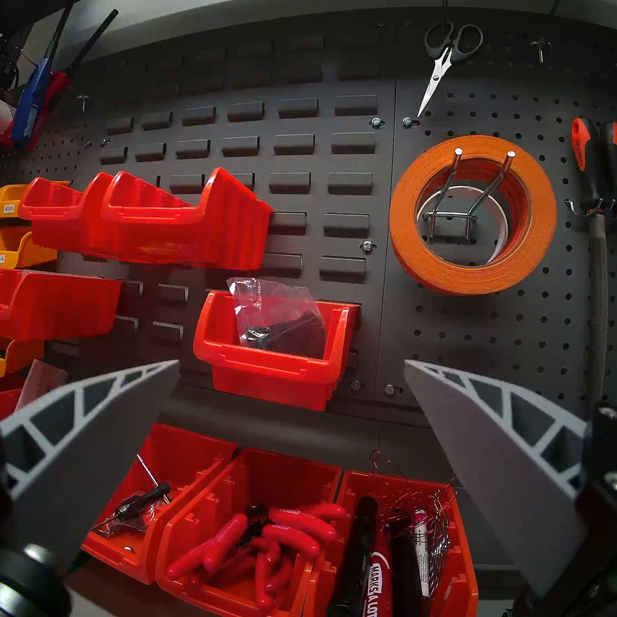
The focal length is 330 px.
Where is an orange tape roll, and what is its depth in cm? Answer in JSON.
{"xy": [527, 190], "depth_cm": 21.3}
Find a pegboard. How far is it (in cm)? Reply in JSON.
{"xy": [324, 73], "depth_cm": 40.9}
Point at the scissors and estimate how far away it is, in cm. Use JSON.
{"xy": [448, 55], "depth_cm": 31.6}
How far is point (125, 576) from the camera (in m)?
0.29
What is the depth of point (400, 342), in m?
0.35
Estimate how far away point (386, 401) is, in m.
0.34
